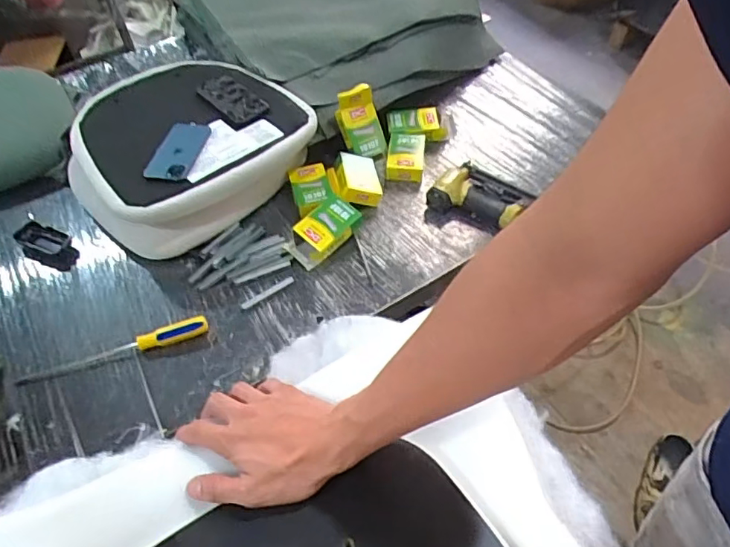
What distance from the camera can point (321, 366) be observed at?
514mm

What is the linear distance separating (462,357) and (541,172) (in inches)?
36.42

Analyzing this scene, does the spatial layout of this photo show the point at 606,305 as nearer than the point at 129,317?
Yes

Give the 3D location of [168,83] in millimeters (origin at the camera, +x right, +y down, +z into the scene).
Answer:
(-419, -406, 1177)

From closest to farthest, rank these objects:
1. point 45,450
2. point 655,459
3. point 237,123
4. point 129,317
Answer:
point 45,450 → point 129,317 → point 237,123 → point 655,459

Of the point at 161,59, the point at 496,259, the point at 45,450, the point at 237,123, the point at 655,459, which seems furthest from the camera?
the point at 161,59

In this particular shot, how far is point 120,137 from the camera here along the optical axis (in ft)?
3.390

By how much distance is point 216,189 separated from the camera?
1.022 metres

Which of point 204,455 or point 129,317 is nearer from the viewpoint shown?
point 204,455

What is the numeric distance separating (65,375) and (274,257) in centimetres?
39.8

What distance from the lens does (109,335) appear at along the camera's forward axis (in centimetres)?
94.4

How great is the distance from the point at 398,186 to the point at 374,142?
0.121 meters

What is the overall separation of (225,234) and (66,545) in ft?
2.302

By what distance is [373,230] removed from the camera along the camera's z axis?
3.494ft

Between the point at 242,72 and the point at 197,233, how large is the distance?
41.9 cm

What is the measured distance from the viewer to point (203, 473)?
462 mm

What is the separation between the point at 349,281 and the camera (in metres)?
0.997

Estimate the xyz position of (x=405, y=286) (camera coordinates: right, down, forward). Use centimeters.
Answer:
(7.3, 2.4, 99.7)

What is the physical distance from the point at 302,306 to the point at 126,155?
16.80 inches

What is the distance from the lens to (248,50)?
1.284 metres

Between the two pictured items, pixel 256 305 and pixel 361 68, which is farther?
pixel 361 68

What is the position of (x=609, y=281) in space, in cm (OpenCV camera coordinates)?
(12.0, 0.4, 27.0)

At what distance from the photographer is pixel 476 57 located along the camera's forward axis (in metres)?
1.441
